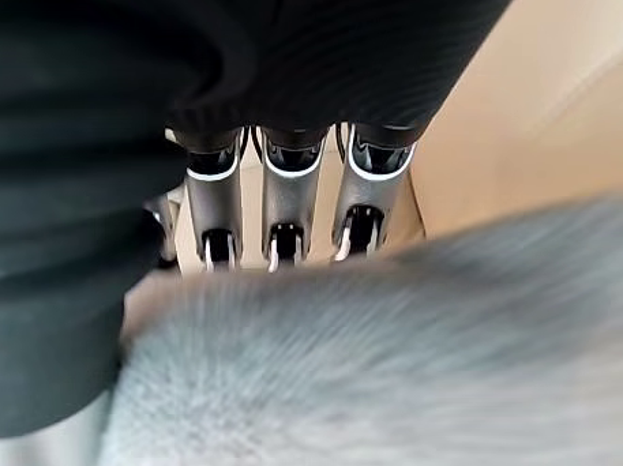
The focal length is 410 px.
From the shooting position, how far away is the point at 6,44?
3.0 cm

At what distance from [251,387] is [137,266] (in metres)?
0.026

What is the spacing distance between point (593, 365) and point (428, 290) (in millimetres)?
24

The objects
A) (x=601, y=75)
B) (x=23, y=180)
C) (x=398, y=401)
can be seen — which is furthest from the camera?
(x=601, y=75)

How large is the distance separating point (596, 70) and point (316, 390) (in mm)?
359

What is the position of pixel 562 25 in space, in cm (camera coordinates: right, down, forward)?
(18.9, -15.7, 36.2)

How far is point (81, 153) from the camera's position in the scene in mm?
36

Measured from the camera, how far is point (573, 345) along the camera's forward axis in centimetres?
6.6

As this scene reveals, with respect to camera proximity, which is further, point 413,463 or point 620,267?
point 620,267

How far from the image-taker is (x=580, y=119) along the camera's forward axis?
1.097 ft

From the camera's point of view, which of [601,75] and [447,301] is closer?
[447,301]

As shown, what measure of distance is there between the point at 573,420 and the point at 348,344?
0.098 feet

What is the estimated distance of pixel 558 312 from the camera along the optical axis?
0.072 m

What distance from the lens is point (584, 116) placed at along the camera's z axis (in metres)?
0.331

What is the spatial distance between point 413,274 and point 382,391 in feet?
0.082

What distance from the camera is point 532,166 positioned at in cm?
36.5

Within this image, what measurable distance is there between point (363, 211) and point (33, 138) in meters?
0.110

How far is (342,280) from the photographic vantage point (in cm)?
7.4

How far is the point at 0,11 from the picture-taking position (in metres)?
0.029

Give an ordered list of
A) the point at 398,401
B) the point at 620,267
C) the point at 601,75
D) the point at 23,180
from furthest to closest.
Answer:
the point at 601,75 → the point at 620,267 → the point at 398,401 → the point at 23,180

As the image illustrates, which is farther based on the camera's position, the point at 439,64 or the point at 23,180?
the point at 439,64

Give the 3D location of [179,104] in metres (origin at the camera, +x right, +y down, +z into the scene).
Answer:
(-0.015, -0.014, 0.047)

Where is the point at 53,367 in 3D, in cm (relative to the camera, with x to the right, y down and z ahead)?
(-3.1, 1.6, 4.5)
